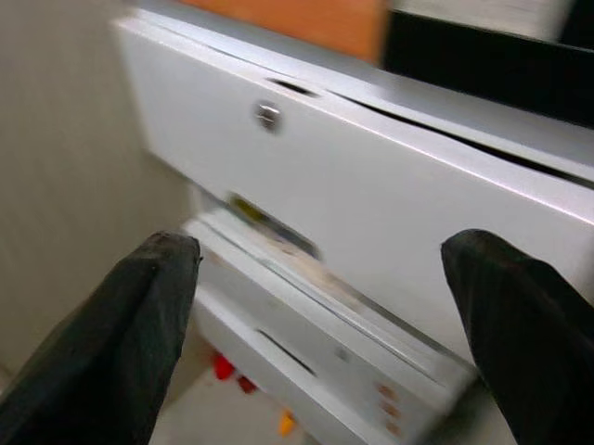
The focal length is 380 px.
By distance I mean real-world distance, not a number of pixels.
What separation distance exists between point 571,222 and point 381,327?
0.229 m

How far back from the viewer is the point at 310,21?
21.7 centimetres

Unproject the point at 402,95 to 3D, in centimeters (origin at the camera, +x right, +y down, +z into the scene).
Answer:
(5.8, -6.9, 20.9)

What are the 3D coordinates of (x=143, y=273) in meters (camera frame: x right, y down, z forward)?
(-0.029, 0.010, 0.069)

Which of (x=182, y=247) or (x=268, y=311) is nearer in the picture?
(x=182, y=247)

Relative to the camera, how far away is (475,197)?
0.191 meters

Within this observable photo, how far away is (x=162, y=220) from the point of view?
1.654ft

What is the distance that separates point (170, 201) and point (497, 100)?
417 mm

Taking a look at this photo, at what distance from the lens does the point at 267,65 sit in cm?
25.1

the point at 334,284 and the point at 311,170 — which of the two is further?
the point at 334,284

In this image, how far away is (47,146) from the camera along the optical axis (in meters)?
0.358

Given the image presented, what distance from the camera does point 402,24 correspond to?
0.182 meters

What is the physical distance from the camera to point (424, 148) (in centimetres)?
19.7

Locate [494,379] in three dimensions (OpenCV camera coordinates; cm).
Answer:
(4.2, 3.5, 8.1)

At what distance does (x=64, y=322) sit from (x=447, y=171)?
18.1cm

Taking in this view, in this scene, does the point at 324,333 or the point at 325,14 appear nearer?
the point at 325,14

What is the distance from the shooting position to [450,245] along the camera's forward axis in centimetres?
9.9

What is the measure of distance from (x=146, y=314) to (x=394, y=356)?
1.112 ft

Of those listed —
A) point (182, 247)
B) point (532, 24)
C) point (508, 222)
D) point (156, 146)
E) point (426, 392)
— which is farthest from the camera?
point (156, 146)

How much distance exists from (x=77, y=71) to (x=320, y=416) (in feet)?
1.659

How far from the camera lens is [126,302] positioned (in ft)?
0.207

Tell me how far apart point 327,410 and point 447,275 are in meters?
0.445

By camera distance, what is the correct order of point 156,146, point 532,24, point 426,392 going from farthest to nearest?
point 156,146, point 426,392, point 532,24
